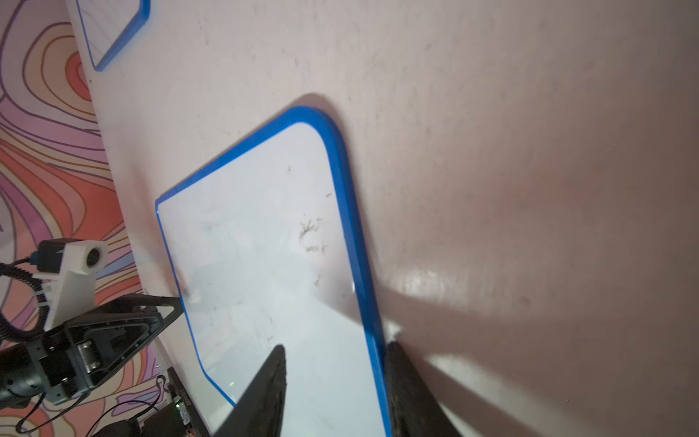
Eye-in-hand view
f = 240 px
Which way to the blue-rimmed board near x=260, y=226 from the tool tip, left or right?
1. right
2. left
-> 2
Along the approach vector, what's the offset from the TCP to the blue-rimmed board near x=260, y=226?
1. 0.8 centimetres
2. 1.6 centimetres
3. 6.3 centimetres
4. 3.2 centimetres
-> 3
